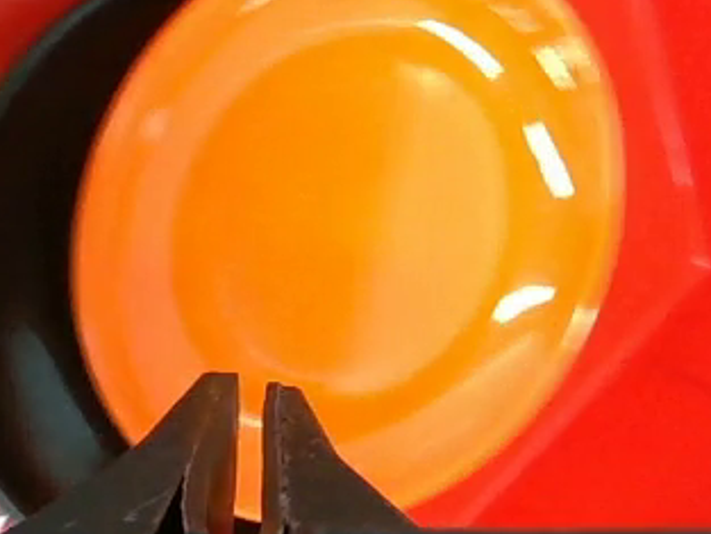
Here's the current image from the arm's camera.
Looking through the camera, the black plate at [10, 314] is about 18.3cm away.
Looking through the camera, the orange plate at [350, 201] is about 22.8cm away.
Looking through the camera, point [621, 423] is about 33.8cm away.
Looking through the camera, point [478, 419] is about 25.2cm away.
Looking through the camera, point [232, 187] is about 20.7cm away.
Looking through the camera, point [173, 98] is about 18.6cm away.
